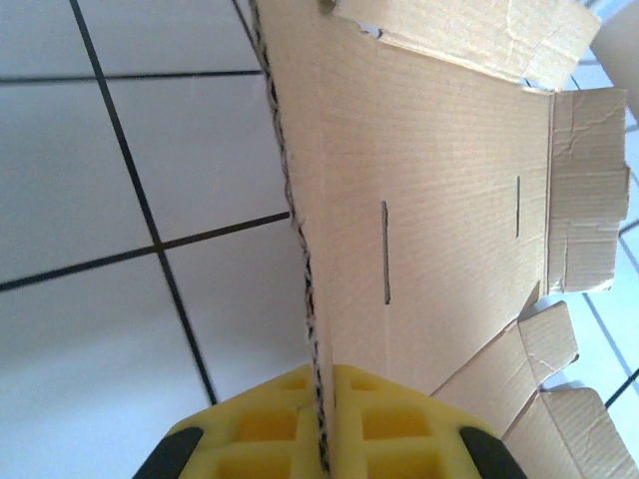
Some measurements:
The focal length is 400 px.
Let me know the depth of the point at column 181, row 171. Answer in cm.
Around 21.0 centimetres.
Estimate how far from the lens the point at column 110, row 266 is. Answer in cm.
The depth is 17.9 centimetres.
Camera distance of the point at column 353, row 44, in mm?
Its depth is about 133 millimetres.
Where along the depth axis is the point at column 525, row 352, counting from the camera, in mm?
It's roughly 262 millimetres from the lens.
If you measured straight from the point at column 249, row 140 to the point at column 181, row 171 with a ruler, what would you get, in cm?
4.7 centimetres
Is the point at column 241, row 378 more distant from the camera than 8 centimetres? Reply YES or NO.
YES.
